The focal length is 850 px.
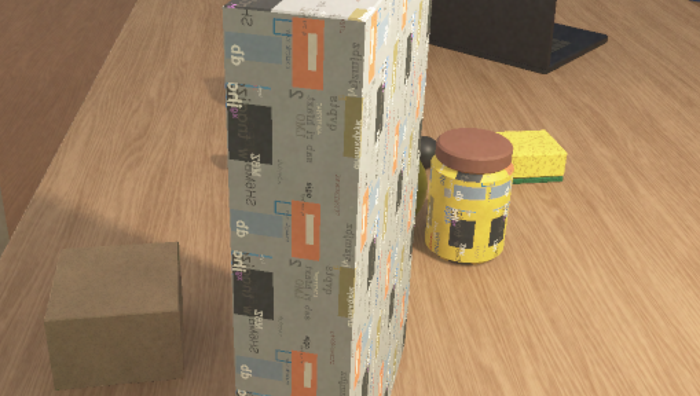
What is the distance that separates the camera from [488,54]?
3.890ft

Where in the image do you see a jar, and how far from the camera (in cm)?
[469, 195], 67.2 cm

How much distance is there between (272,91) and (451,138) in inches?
15.12

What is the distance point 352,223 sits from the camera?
0.344 meters

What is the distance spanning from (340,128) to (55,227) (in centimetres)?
48.9

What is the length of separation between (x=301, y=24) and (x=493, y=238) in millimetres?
421

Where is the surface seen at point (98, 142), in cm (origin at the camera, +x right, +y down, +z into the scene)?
(-26.6, -5.9, 90.0)

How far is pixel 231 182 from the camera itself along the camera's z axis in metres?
0.348

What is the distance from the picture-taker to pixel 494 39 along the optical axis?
1.169m

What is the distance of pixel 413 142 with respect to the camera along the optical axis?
1.628ft

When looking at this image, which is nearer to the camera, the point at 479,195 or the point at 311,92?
the point at 311,92

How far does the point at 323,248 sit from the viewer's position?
35.2cm

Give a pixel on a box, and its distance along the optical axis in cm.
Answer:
[323,205], 34.3 cm

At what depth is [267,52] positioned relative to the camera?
318mm

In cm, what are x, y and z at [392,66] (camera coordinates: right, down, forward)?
(1.9, -5.9, 38.0)

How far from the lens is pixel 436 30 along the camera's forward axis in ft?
4.022

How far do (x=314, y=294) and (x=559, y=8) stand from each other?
121.3 cm
